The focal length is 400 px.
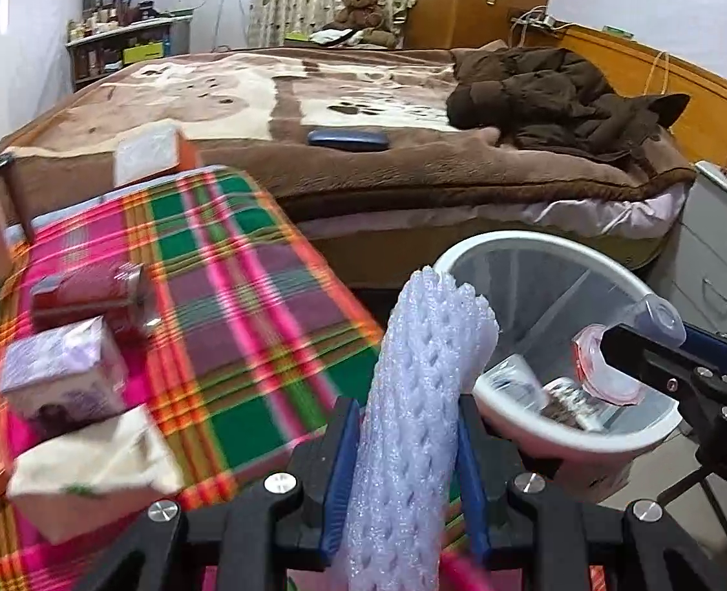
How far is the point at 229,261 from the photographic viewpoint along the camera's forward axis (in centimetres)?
30.6

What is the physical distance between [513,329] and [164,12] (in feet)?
8.970

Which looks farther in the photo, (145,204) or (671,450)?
(671,450)

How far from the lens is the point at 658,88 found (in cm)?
97.8

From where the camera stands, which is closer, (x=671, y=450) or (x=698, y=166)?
(x=698, y=166)

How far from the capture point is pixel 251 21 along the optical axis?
203.6 centimetres

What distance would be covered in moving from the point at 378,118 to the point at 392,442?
86.0 cm

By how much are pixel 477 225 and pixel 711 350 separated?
1.815 ft

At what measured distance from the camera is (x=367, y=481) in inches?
3.81

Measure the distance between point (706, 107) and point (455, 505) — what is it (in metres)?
1.408

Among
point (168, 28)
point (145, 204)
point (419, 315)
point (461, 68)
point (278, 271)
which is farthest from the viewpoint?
point (168, 28)

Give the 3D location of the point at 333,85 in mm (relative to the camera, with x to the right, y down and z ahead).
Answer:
(-102, -632, 1085)

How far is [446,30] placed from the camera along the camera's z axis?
1707 mm

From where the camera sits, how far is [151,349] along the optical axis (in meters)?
0.234

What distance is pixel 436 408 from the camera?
0.109 m

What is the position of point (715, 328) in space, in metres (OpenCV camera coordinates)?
(0.792, 0.068, 0.639)

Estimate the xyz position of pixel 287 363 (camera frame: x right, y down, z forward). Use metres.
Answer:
(-0.047, 0.041, 0.237)

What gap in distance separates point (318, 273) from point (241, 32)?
258.2cm

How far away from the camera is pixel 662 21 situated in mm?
914

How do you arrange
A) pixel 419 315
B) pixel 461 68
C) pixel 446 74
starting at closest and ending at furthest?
1. pixel 419 315
2. pixel 461 68
3. pixel 446 74

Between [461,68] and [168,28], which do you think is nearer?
[461,68]

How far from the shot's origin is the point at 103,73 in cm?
169.5

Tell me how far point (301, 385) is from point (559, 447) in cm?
15.8
